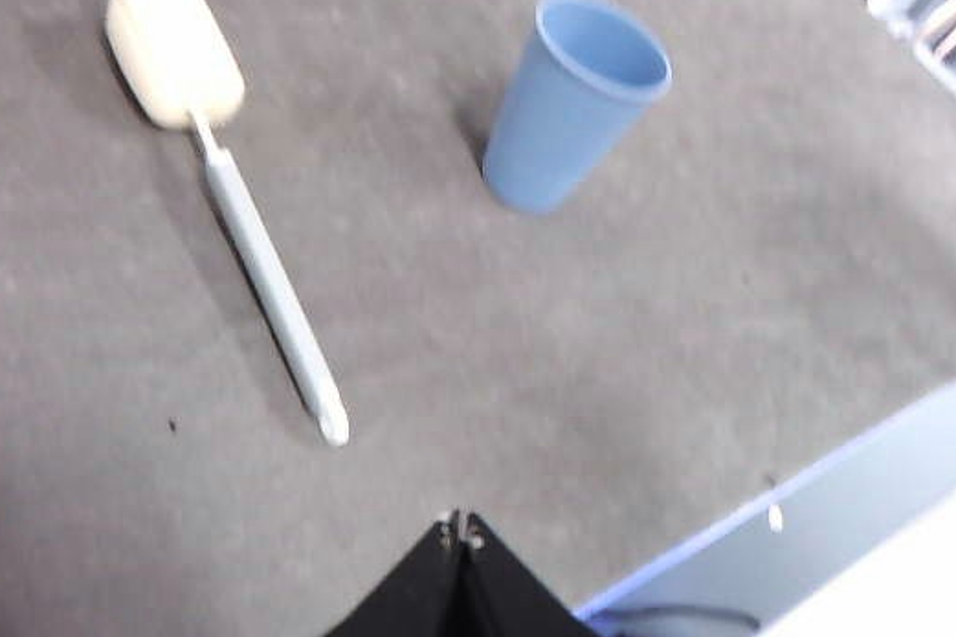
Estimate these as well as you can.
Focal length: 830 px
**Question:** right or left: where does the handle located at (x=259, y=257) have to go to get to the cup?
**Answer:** right

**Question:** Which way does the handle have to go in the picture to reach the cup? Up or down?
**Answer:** up

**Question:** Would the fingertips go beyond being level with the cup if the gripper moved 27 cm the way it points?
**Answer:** No.

